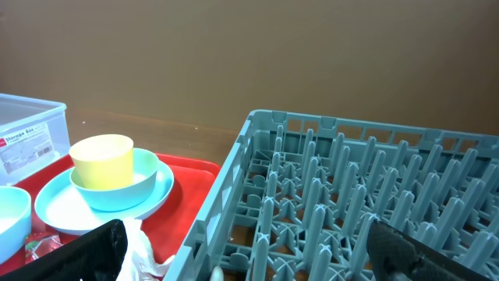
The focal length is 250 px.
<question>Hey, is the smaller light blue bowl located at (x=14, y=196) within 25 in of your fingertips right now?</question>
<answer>yes</answer>
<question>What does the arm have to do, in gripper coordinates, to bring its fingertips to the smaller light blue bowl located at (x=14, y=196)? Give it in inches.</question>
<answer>left by 11.5 in, down by 4.9 in and forward by 7.2 in</answer>
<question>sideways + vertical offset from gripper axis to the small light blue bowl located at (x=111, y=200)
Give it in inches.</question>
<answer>left by 6.9 in and down by 5.3 in</answer>
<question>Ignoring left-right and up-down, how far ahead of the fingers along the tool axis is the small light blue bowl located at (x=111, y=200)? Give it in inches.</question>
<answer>about 7.5 in</answer>
